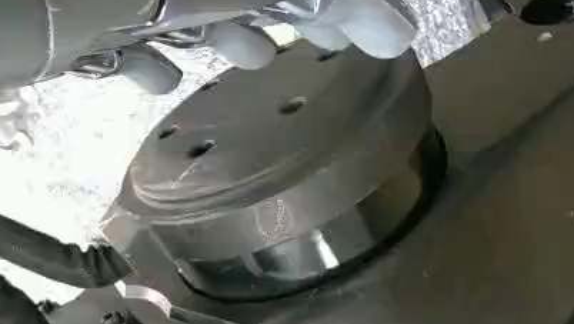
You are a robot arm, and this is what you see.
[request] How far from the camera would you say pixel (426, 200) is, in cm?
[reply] About 21.5 centimetres from the camera.
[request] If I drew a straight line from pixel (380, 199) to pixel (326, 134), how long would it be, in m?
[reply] About 0.030 metres apart.
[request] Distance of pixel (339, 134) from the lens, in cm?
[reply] About 19.0 centimetres from the camera.
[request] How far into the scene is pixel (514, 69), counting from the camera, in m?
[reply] About 0.273 metres.
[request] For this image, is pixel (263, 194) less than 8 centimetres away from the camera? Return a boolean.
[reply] False
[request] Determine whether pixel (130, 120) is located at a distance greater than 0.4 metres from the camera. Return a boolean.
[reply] True
